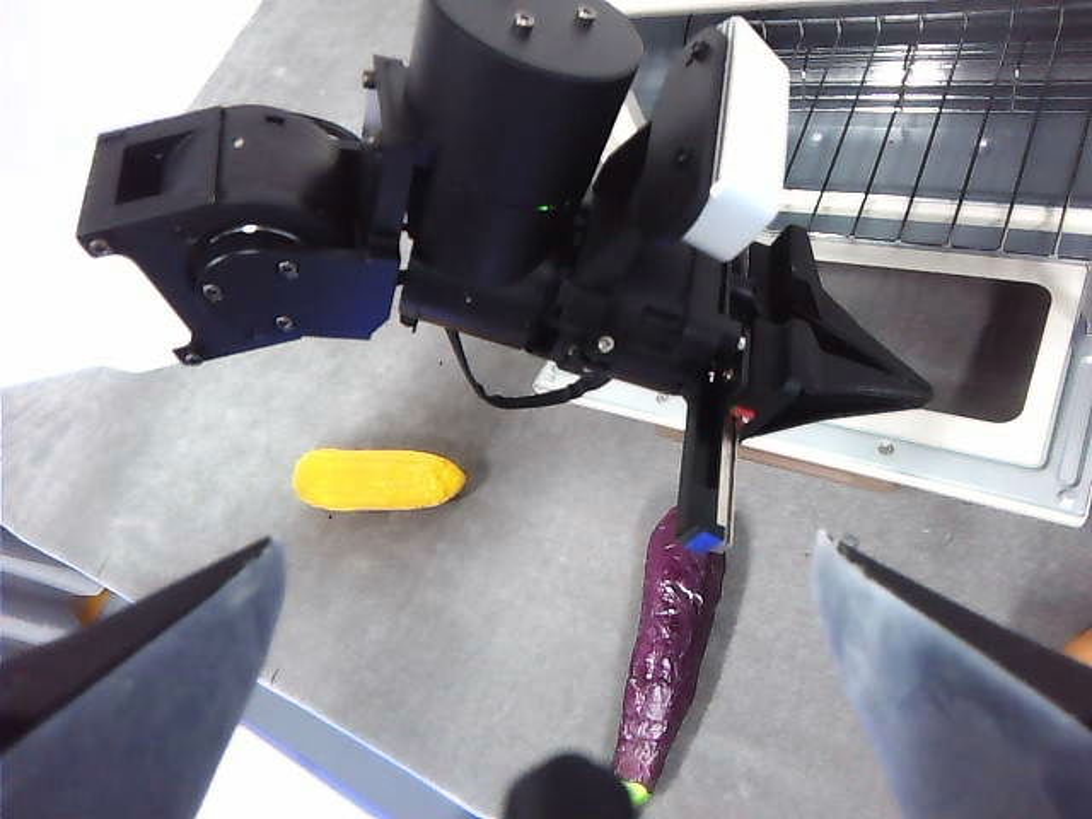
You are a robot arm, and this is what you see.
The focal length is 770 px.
Question: Is the yellow-orange corn cob under 2 cm wide?
(a) No
(b) Yes
Answer: (a)

Question: Going by the photo, to move the yellow-orange corn cob to where the dark purple eggplant is, would you go right or left?
(a) right
(b) left
Answer: (a)

Question: Which direction on screen, down or up, brings the yellow-orange corn cob to the dark purple eggplant?
(a) up
(b) down
Answer: (b)

